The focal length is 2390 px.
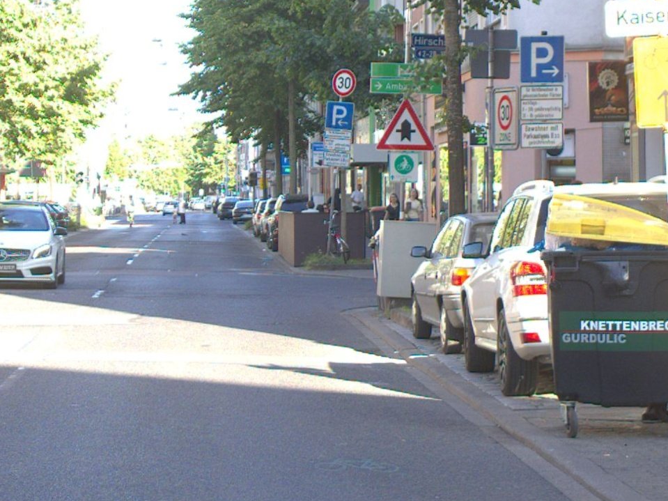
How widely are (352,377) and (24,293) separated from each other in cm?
1624

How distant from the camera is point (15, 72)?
69473 millimetres

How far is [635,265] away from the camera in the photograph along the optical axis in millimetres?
15341

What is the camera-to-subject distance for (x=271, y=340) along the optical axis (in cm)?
2697

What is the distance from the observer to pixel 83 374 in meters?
20.9

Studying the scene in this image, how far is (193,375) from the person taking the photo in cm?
2114

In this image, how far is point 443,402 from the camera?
1914 centimetres

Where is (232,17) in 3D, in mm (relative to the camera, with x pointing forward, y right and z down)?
(77990, -3304, -7558)

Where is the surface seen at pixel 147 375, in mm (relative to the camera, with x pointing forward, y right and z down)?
(21149, -1658, 1101)

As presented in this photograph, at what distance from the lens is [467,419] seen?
58.0 feet

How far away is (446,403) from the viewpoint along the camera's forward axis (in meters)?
19.1

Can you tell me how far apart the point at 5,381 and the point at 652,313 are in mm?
6711

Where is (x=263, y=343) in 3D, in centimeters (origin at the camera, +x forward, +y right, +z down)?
(2630, -77, 101)

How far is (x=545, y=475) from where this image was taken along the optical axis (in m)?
14.1
